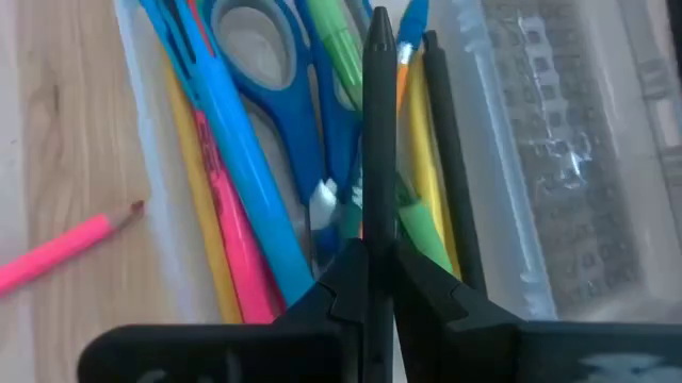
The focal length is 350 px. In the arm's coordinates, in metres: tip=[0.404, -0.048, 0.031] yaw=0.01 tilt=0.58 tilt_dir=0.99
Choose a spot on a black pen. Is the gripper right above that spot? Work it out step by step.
Black pen: at (370, 228)
Where the gripper would land: (331, 248)
Offset right in the image ≈ -0.006 m (measured in the arm's xy plane; from this camera angle, the point appears right of the landing spot)
Offset up in the image ≈ 0.008 m
Image right, in the arm's axes = (cos(yaw), sin(yaw)) = (cos(0.01), sin(0.01)) = (1.000, 0.010)
Image up, in the arm's axes = (-sin(yaw), cos(yaw)) = (-0.010, 1.000)
Move = offset right * image right + offset up * image up = -0.006 * (1.000, 0.010) + 0.008 * (-0.010, 1.000) = (-0.006, 0.008) m
New position = tip + move = (0.404, -0.048) + (-0.006, 0.008) = (0.398, -0.040) m
Distance to move = sqrt((-0.006)^2 + 0.008^2) = 0.010 m
Lined up (within 0.02 m)? 0.010 < 0.02, so yes
